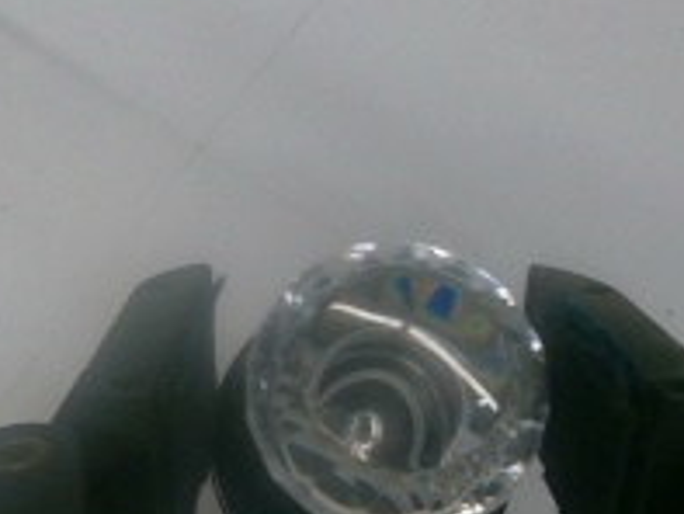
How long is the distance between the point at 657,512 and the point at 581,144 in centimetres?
11.9

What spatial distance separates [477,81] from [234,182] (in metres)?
0.063

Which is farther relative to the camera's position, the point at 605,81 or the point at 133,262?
the point at 605,81

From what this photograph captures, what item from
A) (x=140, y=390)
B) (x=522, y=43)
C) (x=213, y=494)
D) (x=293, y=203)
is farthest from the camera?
(x=522, y=43)

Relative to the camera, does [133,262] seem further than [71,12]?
No

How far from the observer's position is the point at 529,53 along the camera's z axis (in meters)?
0.188

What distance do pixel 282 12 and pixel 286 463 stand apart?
0.135 metres

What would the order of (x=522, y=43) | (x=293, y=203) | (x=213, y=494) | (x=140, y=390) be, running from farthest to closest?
(x=522, y=43), (x=293, y=203), (x=213, y=494), (x=140, y=390)

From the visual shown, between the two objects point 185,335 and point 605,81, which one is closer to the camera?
point 185,335

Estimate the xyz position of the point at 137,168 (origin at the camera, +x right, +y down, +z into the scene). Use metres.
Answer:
(-0.046, -0.020, 0.168)

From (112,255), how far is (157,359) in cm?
8.5

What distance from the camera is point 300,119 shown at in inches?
6.93

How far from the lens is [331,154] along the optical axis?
0.173m

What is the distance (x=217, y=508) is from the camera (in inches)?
5.64

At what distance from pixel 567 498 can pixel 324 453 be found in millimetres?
34

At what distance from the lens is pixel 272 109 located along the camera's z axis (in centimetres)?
17.6

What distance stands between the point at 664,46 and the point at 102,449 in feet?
0.567

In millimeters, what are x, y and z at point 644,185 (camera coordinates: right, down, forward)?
(69, -16, 177)

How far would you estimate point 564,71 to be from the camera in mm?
187

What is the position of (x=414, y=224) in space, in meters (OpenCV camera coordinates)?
(0.016, -0.007, 0.169)

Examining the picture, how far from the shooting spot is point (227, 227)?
165 millimetres

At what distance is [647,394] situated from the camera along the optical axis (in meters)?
0.075

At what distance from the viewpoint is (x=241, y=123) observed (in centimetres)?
17.4
